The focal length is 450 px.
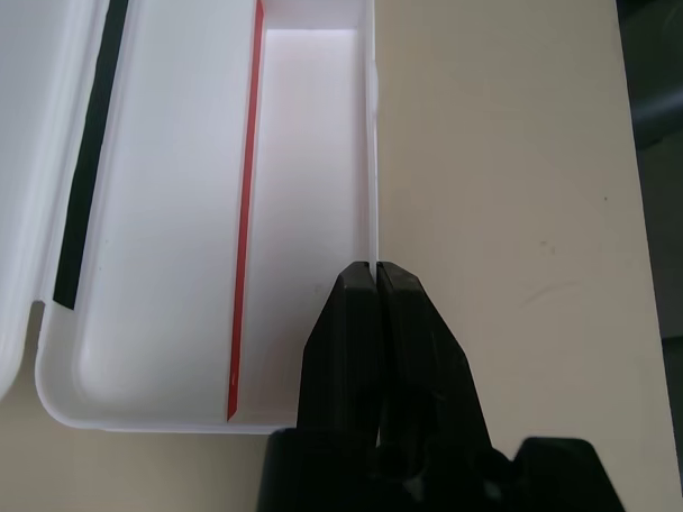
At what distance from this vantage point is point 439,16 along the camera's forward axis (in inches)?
6.09

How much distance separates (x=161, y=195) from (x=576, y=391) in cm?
13.1

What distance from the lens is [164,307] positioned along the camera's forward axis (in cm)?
12.5

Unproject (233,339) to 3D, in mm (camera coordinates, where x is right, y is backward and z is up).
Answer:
(-30, -123, -23)

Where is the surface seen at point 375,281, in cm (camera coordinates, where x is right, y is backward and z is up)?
(0.8, -10.9, -0.6)

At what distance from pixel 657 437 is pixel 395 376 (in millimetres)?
87

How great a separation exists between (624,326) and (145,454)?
0.466 feet

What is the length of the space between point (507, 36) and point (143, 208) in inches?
5.15

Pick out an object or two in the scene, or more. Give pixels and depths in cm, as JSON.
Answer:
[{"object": "tray", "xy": [307, 158], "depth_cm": 14.3}]

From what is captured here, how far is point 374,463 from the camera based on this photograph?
0.06m

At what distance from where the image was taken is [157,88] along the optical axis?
5.66 inches

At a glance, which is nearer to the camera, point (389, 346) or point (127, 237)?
point (389, 346)

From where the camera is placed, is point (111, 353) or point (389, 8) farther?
point (389, 8)

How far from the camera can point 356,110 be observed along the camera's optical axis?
0.15 metres

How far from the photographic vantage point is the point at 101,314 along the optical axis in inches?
4.90

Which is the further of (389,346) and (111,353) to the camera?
(111,353)

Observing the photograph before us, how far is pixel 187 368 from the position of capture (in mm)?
120

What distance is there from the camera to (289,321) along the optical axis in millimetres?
125
